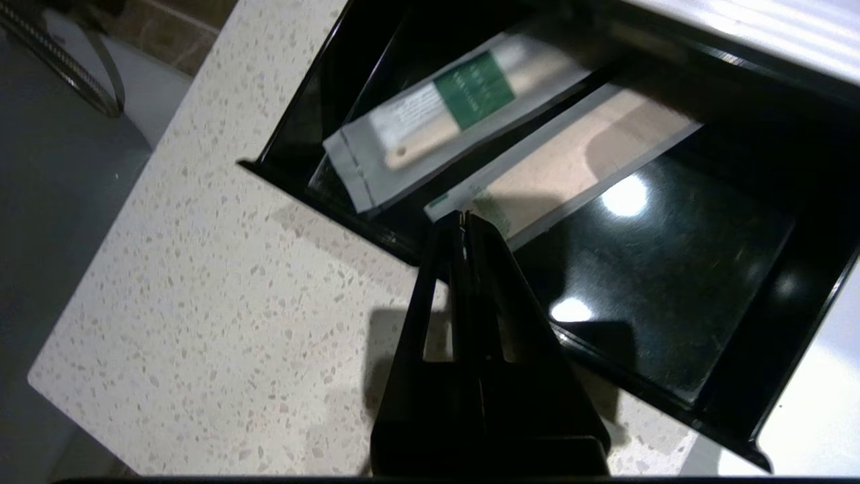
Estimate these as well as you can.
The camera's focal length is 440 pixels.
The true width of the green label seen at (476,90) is 2.8 cm.
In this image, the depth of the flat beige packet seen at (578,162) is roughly 18.4 cm.
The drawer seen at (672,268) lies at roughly 18.7 cm from the camera.
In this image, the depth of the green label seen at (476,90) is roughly 18.8 cm.
